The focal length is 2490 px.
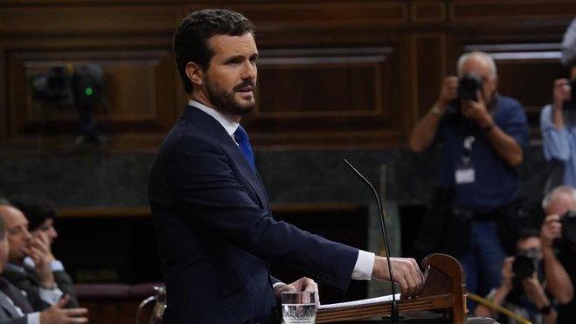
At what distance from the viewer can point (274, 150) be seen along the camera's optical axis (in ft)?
45.1

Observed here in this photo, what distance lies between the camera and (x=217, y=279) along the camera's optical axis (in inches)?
204

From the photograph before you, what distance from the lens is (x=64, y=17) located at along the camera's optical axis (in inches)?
547

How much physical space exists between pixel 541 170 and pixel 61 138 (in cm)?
268

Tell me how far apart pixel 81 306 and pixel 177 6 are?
1860 mm

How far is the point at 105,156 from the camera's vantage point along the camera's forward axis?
13758mm

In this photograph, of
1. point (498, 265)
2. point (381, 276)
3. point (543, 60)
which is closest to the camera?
point (381, 276)

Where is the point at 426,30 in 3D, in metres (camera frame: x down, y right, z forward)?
(-0.73, 0.77, 13.78)

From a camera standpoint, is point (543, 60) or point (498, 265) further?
point (543, 60)

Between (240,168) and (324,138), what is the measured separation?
8550 mm

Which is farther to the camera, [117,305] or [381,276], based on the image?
[117,305]

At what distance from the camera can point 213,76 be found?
213 inches

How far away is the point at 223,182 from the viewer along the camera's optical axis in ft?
17.1

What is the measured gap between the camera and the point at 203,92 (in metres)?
5.50

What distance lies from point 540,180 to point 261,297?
8.43 m

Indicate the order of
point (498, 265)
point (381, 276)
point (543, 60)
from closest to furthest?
point (381, 276) → point (498, 265) → point (543, 60)

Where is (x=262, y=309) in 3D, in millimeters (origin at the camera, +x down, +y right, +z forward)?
(313, -54, 5289)

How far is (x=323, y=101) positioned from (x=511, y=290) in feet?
10.1

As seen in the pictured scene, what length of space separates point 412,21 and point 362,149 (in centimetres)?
77

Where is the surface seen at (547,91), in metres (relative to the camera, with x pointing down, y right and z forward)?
(-0.39, 1.44, 13.79)

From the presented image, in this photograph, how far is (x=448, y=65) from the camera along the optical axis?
45.2ft

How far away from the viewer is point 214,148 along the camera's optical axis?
17.3 feet

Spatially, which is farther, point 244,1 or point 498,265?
point 244,1
